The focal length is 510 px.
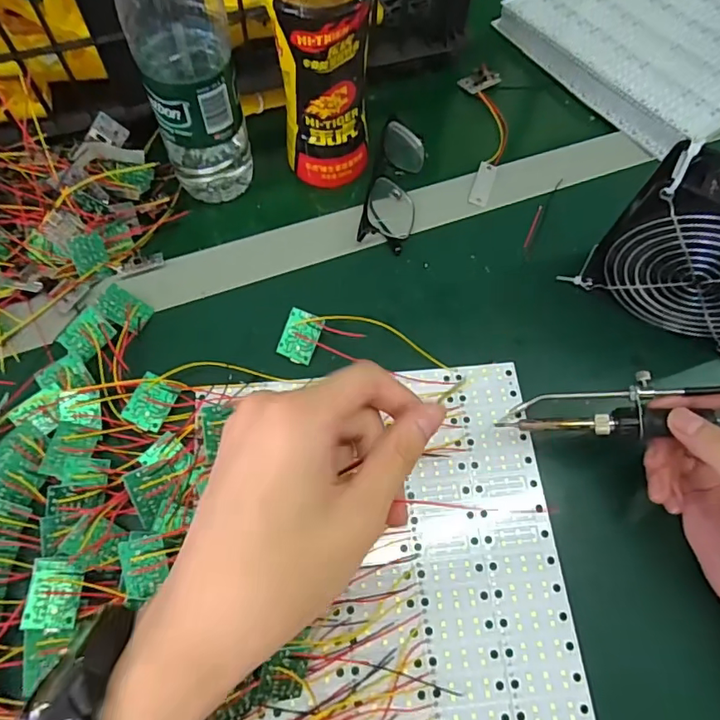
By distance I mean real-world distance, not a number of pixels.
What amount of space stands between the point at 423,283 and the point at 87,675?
1.048 ft

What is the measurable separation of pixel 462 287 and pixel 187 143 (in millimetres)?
231

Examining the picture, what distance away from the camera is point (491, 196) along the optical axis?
17.22 inches

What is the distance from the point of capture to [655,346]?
377mm

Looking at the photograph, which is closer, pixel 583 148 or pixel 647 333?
pixel 647 333

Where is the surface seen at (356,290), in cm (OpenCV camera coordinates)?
(-0.3, -5.4, 40.3)

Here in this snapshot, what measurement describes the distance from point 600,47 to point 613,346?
0.324m

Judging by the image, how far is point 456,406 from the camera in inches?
14.36

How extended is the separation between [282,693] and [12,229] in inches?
14.99

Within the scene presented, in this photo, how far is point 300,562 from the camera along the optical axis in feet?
0.613

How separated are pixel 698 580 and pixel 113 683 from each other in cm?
33.0

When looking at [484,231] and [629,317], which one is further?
[484,231]

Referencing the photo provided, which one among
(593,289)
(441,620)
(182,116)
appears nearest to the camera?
(441,620)

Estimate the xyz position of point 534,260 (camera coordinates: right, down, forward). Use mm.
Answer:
(141, -80, 415)

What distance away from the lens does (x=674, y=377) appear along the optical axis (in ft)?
1.247

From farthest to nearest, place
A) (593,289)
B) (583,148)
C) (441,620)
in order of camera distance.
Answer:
1. (583,148)
2. (593,289)
3. (441,620)

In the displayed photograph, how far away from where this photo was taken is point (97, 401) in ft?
1.134

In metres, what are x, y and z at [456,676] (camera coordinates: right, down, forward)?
(0.056, 0.184, 0.300)

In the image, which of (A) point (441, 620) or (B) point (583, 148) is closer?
(A) point (441, 620)

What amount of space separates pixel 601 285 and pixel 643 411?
12.6cm

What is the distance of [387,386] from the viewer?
0.739 feet

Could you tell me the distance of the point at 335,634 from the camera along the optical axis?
308 mm

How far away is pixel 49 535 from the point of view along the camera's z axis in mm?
302
